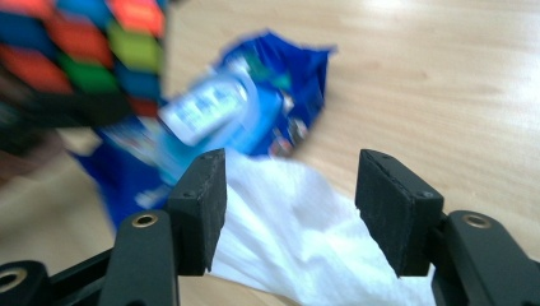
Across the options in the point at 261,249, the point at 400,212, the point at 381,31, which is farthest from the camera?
the point at 381,31

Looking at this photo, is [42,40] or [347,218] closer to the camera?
[42,40]

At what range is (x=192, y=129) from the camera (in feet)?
0.68

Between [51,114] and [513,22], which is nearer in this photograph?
[51,114]

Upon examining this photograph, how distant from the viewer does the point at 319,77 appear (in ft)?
0.71

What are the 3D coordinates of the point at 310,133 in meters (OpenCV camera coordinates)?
(0.033, -0.016, 0.225)

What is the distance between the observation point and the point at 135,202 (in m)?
0.20

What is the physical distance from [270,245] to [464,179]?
12.6 centimetres

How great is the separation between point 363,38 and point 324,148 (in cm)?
14.2

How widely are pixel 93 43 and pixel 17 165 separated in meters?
0.13

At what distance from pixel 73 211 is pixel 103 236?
52 millimetres

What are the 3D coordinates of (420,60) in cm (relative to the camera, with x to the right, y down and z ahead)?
(13.2, -8.1, 24.0)

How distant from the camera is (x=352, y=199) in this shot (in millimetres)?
181

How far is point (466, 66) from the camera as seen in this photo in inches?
8.77

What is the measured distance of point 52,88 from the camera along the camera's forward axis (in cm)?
11.0

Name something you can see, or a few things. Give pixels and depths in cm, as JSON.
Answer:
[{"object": "white tissue", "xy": [293, 249], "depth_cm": 16.2}, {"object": "pack", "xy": [255, 109], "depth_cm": 21.7}, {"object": "cube", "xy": [77, 51], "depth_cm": 10.1}]

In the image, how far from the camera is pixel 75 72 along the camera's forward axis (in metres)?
0.11

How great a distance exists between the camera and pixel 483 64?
220 millimetres
